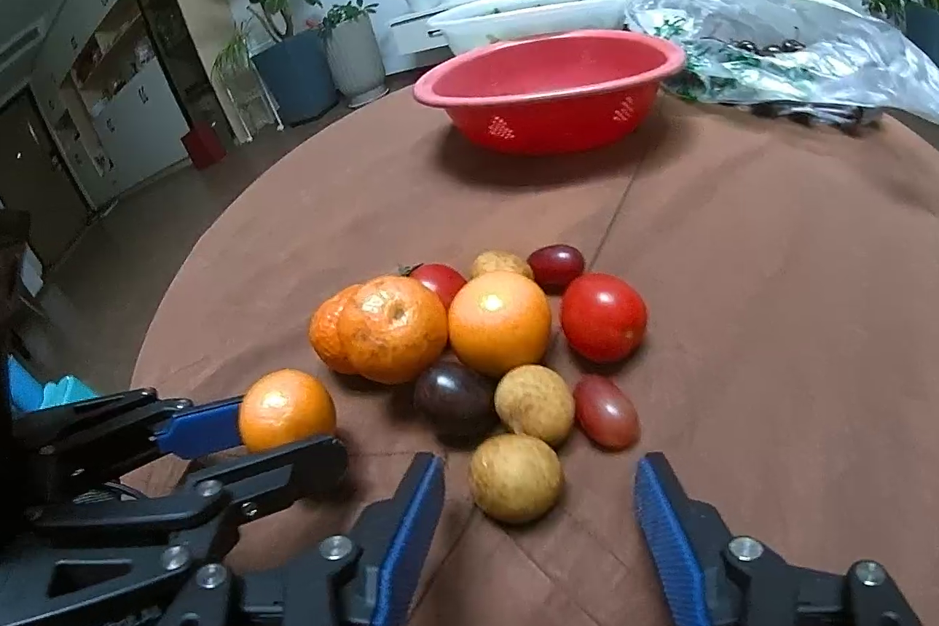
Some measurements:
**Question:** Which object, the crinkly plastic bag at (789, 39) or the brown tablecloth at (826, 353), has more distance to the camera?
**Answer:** The crinkly plastic bag.

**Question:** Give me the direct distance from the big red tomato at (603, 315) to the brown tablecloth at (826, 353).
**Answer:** About 94 millimetres.

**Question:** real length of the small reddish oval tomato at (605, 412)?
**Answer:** About 28 millimetres.

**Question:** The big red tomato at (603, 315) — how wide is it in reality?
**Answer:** About 32 millimetres.

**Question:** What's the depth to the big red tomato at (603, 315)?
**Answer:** About 151 millimetres.

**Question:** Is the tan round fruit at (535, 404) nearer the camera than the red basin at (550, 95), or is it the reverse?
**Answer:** The tan round fruit.

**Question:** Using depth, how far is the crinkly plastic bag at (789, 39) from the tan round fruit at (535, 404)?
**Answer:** About 448 millimetres.

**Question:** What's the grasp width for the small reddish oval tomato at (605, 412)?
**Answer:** About 19 millimetres.

